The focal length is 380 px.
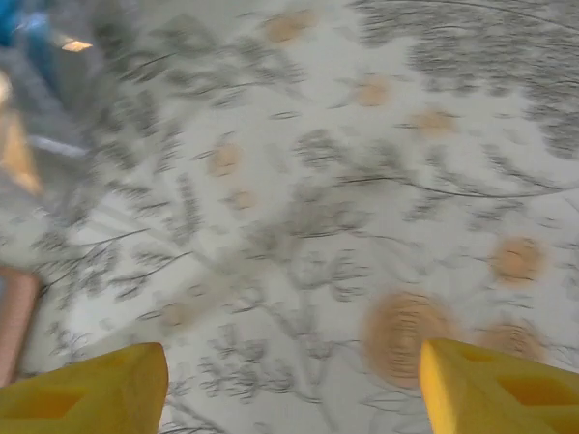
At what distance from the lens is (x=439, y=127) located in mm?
160

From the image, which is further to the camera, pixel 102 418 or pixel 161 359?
pixel 161 359

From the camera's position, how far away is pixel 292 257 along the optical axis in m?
0.157

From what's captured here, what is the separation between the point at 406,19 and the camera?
163mm

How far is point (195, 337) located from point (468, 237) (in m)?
0.120

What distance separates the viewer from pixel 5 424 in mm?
58

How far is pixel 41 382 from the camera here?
0.232ft

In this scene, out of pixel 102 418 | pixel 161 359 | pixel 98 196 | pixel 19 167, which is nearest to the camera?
pixel 102 418

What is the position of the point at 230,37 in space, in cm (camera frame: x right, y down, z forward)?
(-2.6, -7.8, 16.3)

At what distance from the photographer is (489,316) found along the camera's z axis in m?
0.154

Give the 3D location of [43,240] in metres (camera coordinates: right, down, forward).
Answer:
(-0.104, 0.010, 0.158)

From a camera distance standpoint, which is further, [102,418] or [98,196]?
[98,196]

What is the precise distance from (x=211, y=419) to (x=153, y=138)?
0.119 metres

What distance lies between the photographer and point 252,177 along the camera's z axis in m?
0.159

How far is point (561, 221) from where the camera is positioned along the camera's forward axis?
157 mm

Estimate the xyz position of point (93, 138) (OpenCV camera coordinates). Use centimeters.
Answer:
(-8.4, -3.4, 16.1)

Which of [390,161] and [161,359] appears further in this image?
[390,161]

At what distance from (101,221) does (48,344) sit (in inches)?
2.17

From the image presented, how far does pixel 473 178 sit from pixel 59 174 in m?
0.175

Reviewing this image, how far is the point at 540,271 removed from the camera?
15.5 centimetres

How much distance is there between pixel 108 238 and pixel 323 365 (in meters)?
0.104

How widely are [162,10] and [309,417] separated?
18.4cm

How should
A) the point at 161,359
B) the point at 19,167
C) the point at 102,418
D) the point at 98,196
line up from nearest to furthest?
1. the point at 102,418
2. the point at 161,359
3. the point at 19,167
4. the point at 98,196
